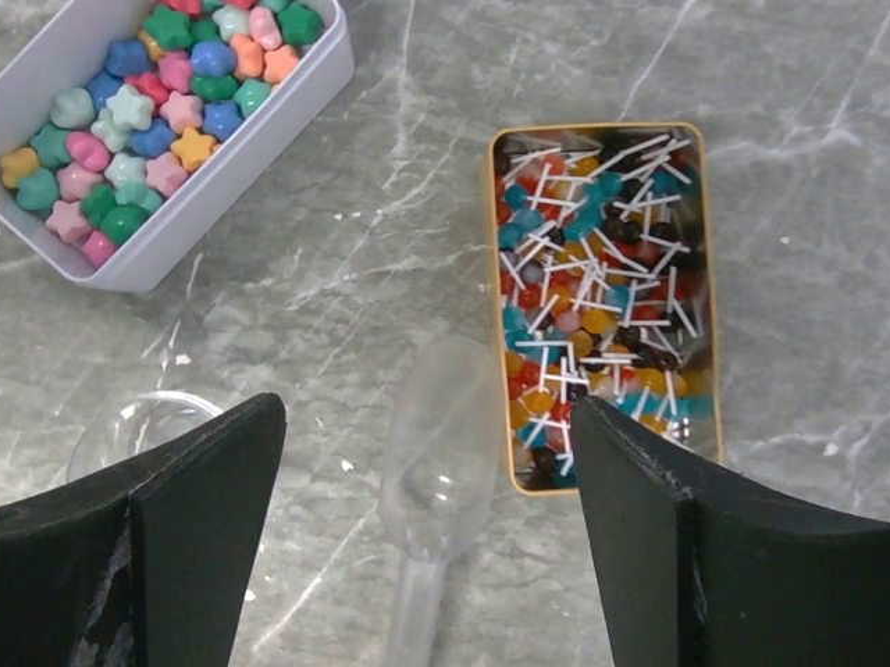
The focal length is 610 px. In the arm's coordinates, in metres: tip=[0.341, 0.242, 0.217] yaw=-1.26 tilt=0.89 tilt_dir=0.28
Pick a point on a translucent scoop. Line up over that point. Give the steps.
Translucent scoop: pixel (448, 410)
Spot straight below the gripper: (428, 368)
Error right in the picture ≈ 0.012 m
Error up in the picture ≈ -0.025 m
Picture right, in the arm's axes = (cos(yaw), sin(yaw)) = (cos(-1.26), sin(-1.26)) = (0.306, -0.952)
Picture up, in the arm's axes = (-sin(yaw), cos(yaw)) = (0.952, 0.306)
Move = error right × picture right + error up × picture up = 0.012 × (0.306, -0.952) + (-0.025) × (0.952, 0.306) = (-0.020, -0.019) m
New position = tip + move = (0.341, 0.242) + (-0.020, -0.019) = (0.321, 0.223) m
Length of the move = √((-0.020)² + (-0.019)²) = 0.028 m
Lined up before the move (within 0.02 m)? 0.028 ≥ 0.02, so no
